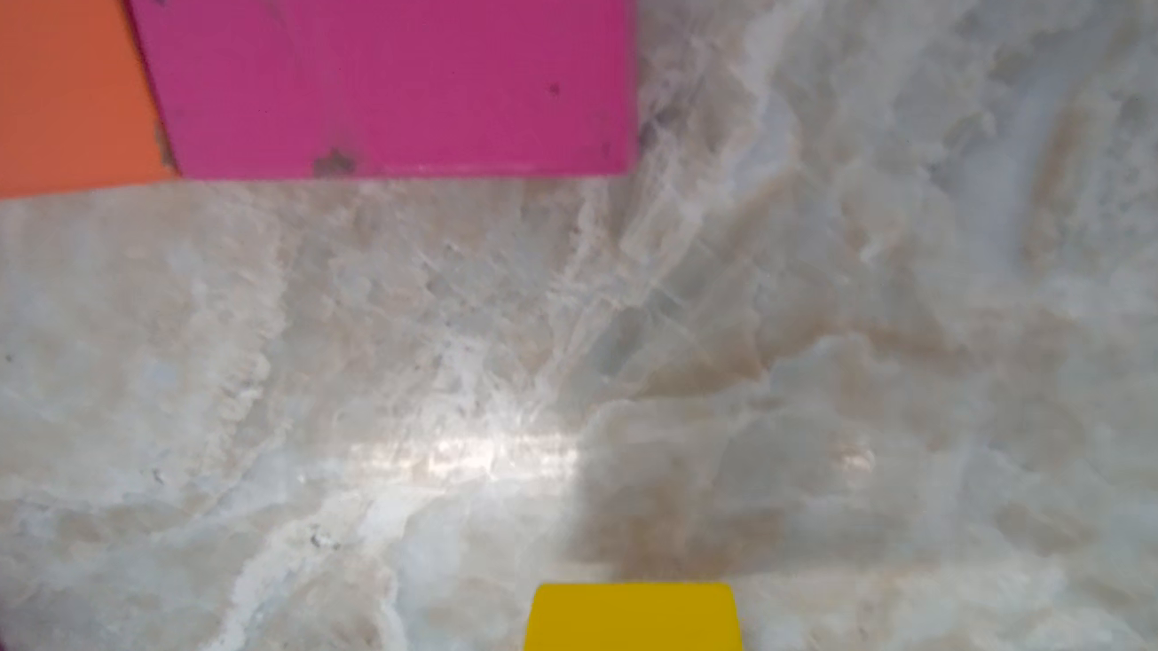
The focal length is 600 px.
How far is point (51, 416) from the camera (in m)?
0.12
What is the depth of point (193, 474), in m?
0.12
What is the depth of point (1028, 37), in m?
0.08
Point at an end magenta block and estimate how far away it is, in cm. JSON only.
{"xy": [392, 35], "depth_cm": 7.5}
